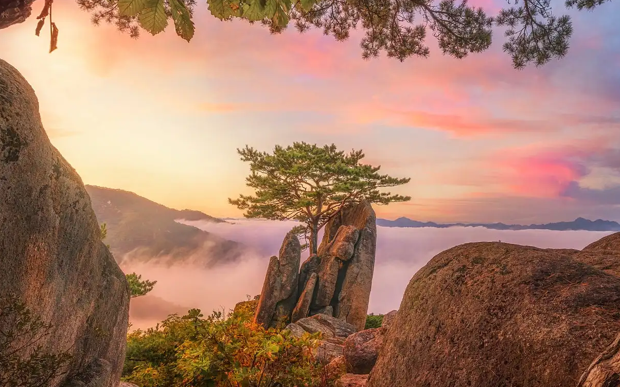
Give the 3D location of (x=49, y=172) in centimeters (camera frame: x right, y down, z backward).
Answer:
(-296, -24, -486)

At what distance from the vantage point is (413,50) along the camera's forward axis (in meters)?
6.14

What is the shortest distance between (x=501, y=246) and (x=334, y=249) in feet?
50.4

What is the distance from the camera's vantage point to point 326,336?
14.1 m

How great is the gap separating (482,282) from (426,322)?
78 centimetres

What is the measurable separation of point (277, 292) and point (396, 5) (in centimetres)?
1524

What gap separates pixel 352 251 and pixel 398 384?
604 inches

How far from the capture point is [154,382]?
8626mm

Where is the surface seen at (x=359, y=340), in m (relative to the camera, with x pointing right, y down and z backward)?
(1.44, 3.78, -8.73)

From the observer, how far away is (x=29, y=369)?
3563mm

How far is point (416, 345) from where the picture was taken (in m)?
3.67

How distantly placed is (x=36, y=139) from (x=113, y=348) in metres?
3.80

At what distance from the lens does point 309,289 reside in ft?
59.6

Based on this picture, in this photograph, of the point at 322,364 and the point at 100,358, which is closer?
the point at 100,358

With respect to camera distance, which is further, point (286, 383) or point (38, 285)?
point (286, 383)

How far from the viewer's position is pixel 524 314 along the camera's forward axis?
2.82m

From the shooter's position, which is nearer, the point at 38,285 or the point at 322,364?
the point at 38,285

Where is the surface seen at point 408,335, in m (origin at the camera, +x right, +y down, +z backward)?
(1.23, 1.68, -3.89)

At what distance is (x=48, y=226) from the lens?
15.7 ft

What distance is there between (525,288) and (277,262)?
16289 mm

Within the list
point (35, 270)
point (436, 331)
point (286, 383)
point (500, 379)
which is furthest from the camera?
point (286, 383)

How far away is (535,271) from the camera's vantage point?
3.20m

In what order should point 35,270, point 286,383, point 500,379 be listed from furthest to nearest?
point 286,383 > point 35,270 > point 500,379
